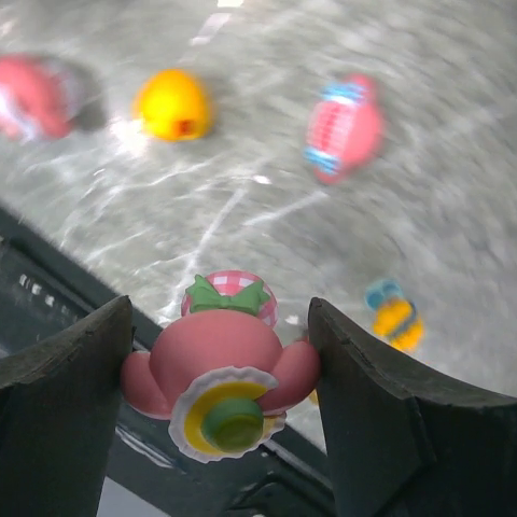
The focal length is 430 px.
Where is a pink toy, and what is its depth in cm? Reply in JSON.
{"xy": [219, 376], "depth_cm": 10.3}
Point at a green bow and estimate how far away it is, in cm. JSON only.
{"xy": [252, 296], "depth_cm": 15.2}
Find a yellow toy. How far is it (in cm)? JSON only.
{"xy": [173, 107], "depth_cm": 21.7}
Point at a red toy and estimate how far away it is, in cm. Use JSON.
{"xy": [29, 96], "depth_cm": 21.9}
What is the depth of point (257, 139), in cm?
27.2
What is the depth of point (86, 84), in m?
0.266
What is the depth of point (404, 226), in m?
0.287
